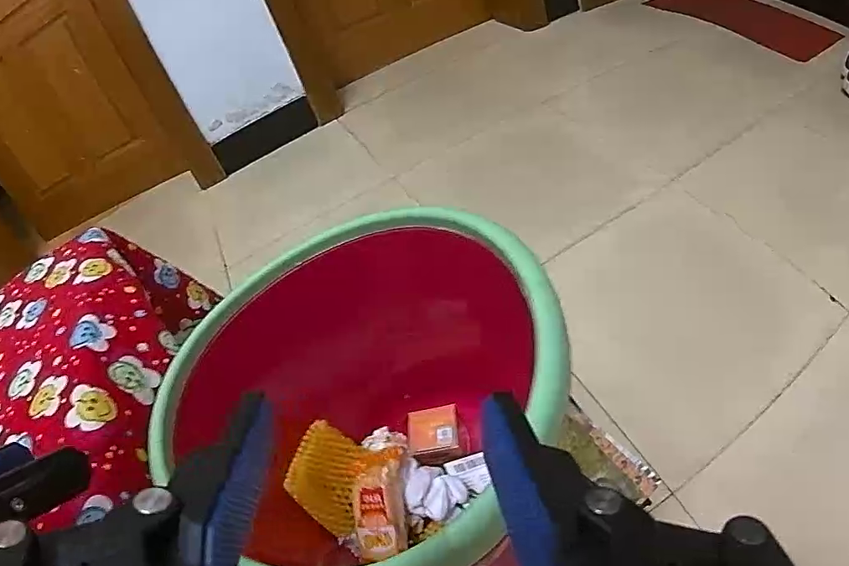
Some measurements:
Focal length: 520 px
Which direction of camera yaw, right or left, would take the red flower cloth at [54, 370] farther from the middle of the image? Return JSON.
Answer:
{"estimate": "right"}
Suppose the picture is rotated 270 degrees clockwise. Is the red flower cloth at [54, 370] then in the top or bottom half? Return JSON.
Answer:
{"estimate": "bottom"}
